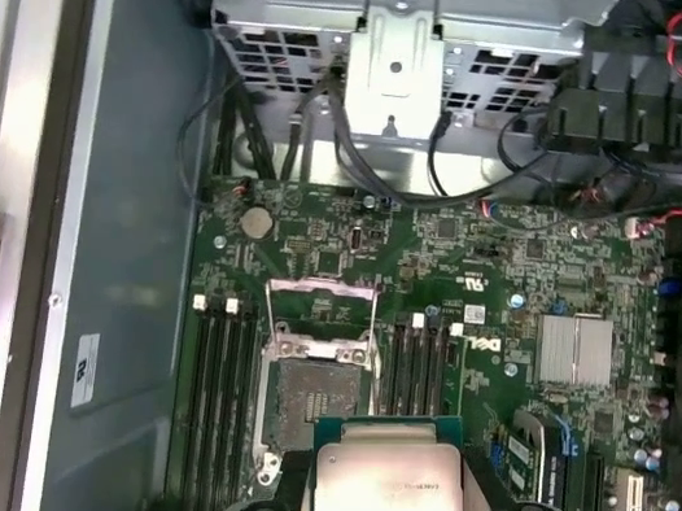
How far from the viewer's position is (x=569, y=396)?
319 mm

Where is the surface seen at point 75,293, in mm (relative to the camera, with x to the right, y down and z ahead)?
(-98, 14, 193)

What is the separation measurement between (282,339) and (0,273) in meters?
0.209

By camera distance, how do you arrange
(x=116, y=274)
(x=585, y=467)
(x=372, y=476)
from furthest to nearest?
(x=585, y=467), (x=116, y=274), (x=372, y=476)

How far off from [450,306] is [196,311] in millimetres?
160

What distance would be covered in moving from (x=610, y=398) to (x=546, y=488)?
0.330ft

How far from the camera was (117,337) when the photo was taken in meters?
0.249

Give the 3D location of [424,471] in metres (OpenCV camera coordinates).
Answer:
(0.024, 0.062, 0.145)

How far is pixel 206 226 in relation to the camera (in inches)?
13.40

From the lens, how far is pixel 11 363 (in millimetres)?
184

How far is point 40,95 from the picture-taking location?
14.80 inches

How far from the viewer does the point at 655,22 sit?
25.1 centimetres

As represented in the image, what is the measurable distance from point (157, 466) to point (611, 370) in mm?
293

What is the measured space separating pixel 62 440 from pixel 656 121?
1.034ft

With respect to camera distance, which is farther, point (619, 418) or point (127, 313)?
point (619, 418)

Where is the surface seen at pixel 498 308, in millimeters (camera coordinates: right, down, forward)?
(101, 34, 327)

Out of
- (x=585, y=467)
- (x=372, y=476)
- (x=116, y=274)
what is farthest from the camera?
(x=585, y=467)

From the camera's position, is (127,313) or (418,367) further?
(418,367)

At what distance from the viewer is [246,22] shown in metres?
0.269

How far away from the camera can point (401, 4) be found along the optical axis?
264 millimetres

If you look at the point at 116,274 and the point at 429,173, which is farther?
the point at 429,173

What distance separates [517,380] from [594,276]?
8.3cm

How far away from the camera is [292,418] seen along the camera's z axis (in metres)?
0.323
